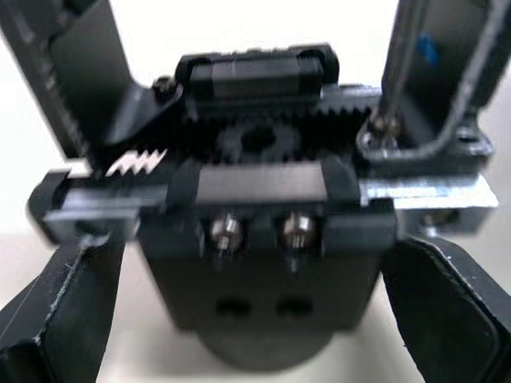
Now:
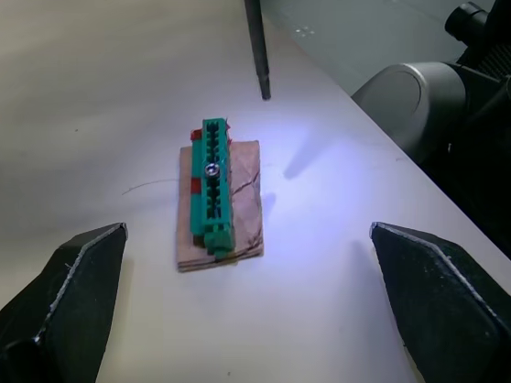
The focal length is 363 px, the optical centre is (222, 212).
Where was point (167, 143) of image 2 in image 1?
out of view
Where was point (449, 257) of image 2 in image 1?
on the gripper
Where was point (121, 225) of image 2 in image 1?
on the gripper
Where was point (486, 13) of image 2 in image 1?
out of view
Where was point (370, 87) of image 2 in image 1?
out of view
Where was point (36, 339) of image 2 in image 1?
on the gripper
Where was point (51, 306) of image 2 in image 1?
on the gripper
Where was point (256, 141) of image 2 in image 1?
out of view
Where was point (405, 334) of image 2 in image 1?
on the gripper
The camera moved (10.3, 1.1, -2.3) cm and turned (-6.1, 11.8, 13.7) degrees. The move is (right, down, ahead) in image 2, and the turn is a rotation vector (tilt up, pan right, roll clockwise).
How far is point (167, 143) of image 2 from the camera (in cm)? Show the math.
Match in image 1: out of view, so can't triangulate
Estimated depth ≈ 14.5 cm
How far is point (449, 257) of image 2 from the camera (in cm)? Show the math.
Match in image 1: it moves with the camera, so can't triangulate
Estimated depth ≈ 7.0 cm
